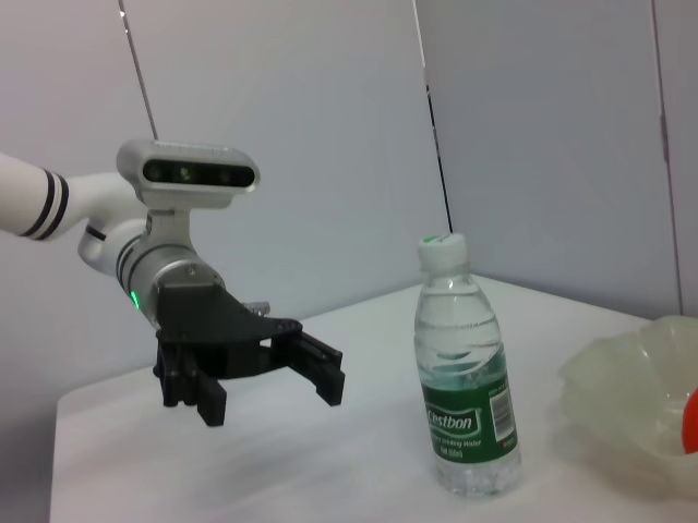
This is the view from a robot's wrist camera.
nearer the camera, point 279,464 or point 245,112 = point 279,464
depth at point 638,434 (centimetres) = 48.7
Euclidean point 245,112–point 638,434 (centimetres) = 62.6
point 540,248 range from camera (centimetres) = 87.4
Euclidean distance point 115,294 to point 540,248 (centimetres) = 55.4
lens-to-point 255,270 distance (centimetres) = 92.0
point 255,270–point 267,118 distance (centimetres) = 21.0
